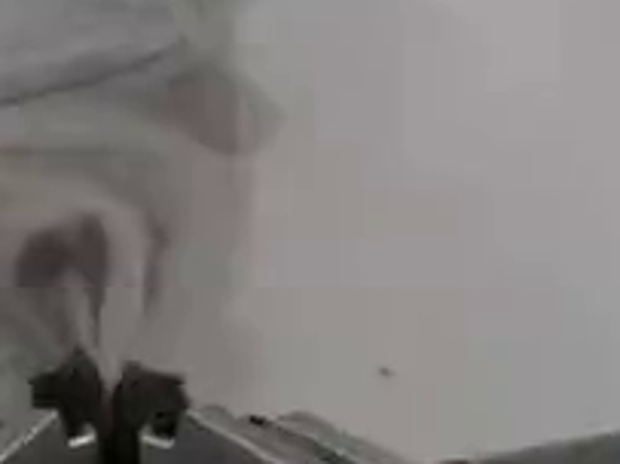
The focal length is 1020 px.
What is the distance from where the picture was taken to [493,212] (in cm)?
29.8

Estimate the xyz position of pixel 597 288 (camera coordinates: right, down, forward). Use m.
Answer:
(0.071, 0.014, 0.281)

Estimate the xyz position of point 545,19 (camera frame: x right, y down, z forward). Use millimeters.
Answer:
(82, -77, 389)

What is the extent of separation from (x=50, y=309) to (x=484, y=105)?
0.170 meters

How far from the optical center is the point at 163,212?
270mm

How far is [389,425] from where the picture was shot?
9.22 inches

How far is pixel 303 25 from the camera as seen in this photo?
36.2cm

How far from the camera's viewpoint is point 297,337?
9.82 inches

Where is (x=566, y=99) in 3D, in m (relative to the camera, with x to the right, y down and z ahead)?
(0.080, -0.043, 0.348)

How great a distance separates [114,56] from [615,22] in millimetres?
188

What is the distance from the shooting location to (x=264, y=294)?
0.258 metres

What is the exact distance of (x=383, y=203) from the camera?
29.3cm

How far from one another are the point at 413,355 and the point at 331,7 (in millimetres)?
166

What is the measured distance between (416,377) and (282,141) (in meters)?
0.091

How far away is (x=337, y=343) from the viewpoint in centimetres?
25.0

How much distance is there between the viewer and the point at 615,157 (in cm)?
32.8
